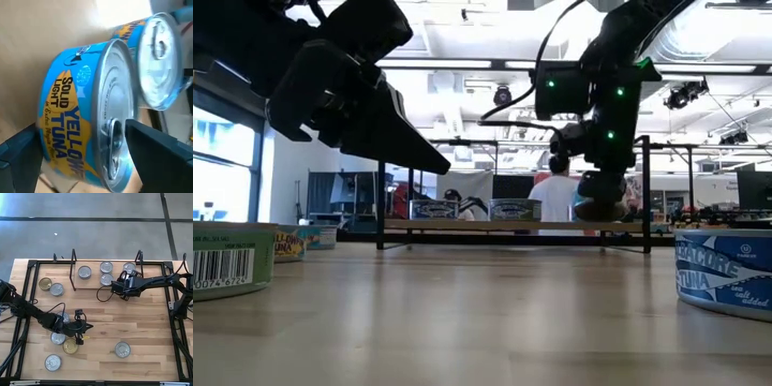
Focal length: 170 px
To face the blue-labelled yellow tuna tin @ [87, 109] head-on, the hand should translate 0.4 cm left and 2.5 cm up.
